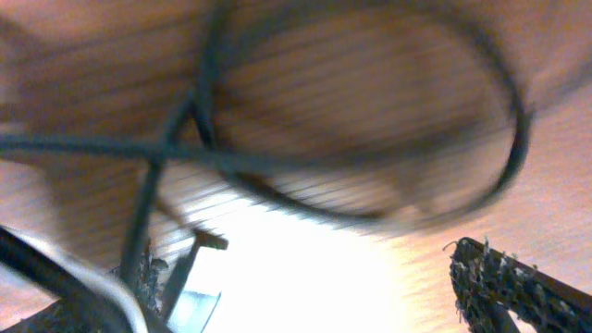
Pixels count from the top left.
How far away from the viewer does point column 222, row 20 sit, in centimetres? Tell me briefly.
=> 7.8 centimetres or so.
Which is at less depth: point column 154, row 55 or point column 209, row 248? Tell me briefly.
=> point column 154, row 55
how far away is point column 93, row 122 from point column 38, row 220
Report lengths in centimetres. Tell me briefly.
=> The distance is about 3.4 centimetres.
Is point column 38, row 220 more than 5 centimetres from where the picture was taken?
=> Yes
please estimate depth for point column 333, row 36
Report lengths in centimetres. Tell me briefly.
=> About 8.5 centimetres from the camera.
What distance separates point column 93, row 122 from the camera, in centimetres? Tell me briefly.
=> Looks like 7.9 centimetres.
